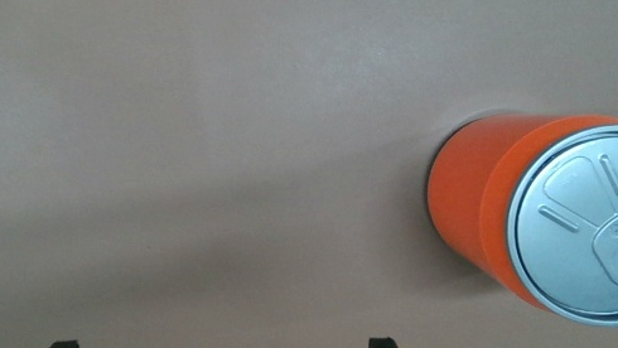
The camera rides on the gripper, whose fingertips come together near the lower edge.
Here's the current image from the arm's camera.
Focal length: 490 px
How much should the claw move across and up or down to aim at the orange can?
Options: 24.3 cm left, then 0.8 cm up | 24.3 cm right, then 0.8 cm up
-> 24.3 cm right, then 0.8 cm up
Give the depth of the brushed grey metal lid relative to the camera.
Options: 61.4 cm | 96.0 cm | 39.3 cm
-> 39.3 cm
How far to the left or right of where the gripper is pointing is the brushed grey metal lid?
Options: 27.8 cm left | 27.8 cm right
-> 27.8 cm right
